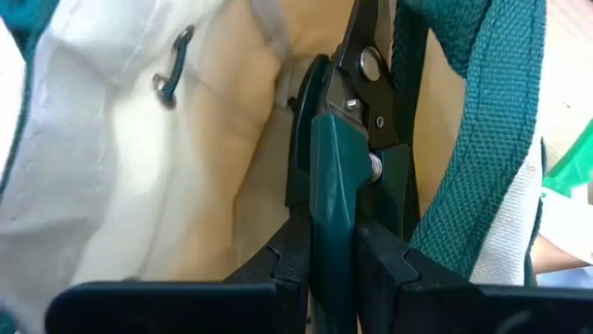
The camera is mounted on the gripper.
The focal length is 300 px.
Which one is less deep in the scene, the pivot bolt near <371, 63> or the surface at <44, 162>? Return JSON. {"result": "pivot bolt near <371, 63>"}
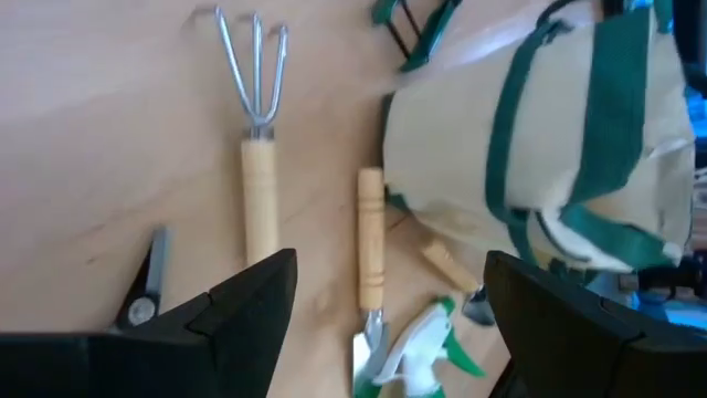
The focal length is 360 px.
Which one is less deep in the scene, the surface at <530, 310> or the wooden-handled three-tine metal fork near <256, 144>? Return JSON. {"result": "surface at <530, 310>"}
